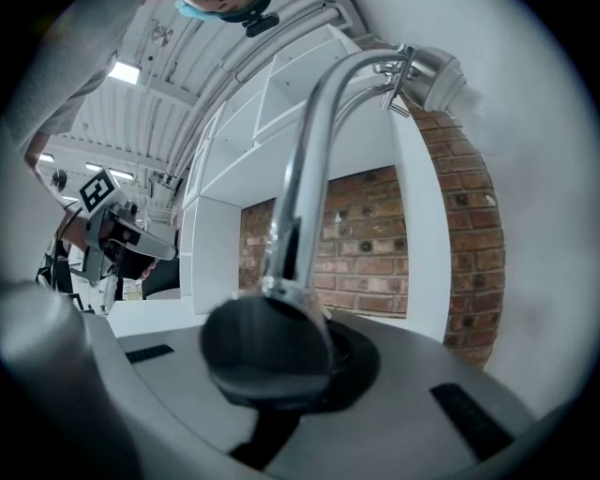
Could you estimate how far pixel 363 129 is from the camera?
0.240 m

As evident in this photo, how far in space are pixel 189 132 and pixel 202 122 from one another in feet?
1.181

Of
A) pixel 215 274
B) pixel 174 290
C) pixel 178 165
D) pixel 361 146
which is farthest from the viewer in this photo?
pixel 178 165

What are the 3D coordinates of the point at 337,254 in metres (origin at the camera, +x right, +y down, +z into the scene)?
(0.124, 0.059, 0.476)

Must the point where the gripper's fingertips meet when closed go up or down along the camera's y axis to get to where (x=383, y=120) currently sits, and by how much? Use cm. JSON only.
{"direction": "up", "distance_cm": 28.2}

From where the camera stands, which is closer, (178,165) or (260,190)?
(260,190)

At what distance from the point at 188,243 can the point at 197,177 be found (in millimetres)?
369

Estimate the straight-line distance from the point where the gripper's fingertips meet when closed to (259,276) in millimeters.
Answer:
638

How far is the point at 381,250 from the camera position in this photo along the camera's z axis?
0.396m

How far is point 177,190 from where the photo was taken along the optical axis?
261.5cm

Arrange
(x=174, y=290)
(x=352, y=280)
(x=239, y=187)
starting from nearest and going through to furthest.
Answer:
(x=352, y=280), (x=239, y=187), (x=174, y=290)

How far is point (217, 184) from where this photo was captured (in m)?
0.452

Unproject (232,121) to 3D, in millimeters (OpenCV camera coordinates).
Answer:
(-297, -509, 481)

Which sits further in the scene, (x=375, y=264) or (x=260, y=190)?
(x=260, y=190)

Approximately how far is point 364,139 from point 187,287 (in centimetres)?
99.6

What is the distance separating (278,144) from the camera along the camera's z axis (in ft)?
0.967

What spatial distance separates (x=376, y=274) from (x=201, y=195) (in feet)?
2.406

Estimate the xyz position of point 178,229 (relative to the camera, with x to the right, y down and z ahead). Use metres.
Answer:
(-2.196, -0.149, 2.076)

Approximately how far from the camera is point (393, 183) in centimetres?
38.7

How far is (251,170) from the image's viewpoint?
1.274ft

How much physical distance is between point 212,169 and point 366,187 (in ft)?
2.179

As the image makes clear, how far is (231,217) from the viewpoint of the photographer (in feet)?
2.124

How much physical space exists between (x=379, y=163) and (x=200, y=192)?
67.8cm

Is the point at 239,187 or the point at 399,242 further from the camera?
the point at 239,187

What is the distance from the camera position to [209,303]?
20.42 inches

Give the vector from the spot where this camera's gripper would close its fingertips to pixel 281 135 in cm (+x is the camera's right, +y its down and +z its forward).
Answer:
(-3.5, -27.4, 16.0)

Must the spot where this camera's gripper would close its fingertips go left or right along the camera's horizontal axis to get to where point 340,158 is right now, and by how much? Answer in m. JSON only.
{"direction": "right", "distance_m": 0.113}
